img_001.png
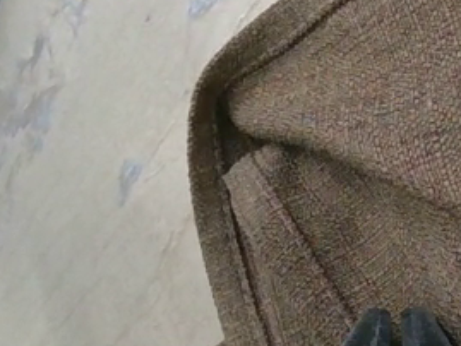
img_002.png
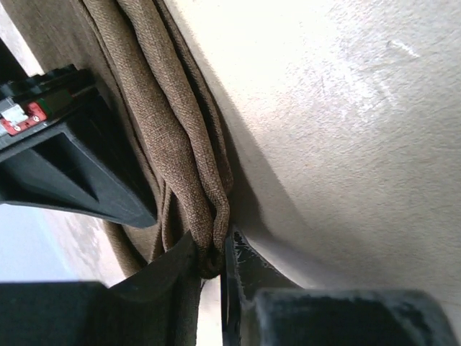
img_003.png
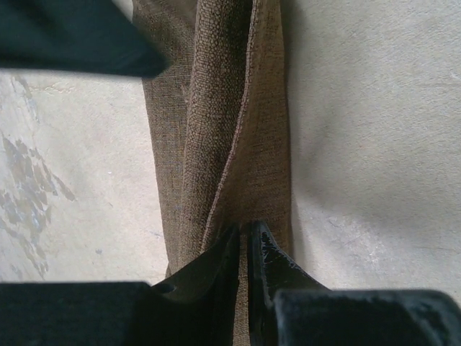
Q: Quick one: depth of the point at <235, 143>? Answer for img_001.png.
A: Approximately 189 millimetres.
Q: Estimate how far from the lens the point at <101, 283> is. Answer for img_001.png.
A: Approximately 284 millimetres.
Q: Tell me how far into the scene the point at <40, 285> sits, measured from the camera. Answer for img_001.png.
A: Approximately 333 millimetres.
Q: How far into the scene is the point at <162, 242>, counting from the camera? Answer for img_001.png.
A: Approximately 256 millimetres.
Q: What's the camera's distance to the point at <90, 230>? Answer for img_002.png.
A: Approximately 357 millimetres.
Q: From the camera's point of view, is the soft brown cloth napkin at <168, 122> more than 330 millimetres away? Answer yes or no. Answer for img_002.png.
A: No.
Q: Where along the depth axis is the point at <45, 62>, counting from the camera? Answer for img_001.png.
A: Approximately 404 millimetres.
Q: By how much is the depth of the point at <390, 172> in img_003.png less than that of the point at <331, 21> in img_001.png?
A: 36 millimetres.
